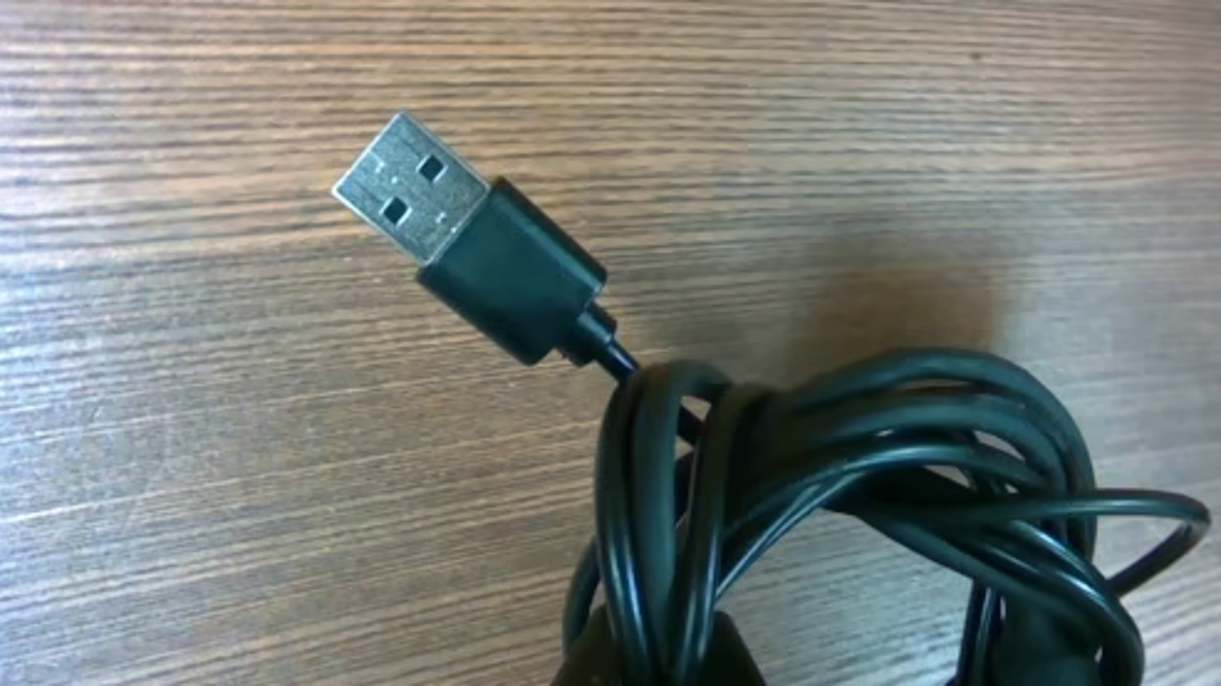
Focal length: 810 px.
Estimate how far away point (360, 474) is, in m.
0.171
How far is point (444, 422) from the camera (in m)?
0.177
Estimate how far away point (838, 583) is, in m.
0.215
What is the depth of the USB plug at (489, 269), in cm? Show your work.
True span ≈ 1.5 cm
Endpoints: (454, 309), (541, 211)
Apparent span = sqrt((541 - 454)^2 + (309 - 211)^2) = 131 px
Depth = focal length * true span / apparent span = 810 * 1.5 / 131 = 9.3 cm
